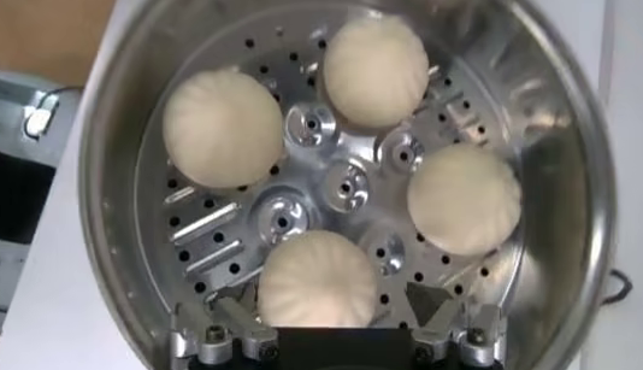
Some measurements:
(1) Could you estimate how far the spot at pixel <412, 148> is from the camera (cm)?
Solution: 29.4
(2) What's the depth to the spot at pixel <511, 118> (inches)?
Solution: 11.8
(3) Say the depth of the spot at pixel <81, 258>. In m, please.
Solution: 0.383
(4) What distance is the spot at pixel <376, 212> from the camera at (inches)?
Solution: 11.0
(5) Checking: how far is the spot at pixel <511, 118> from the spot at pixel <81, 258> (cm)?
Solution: 40.4
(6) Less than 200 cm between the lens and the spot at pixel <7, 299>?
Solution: yep
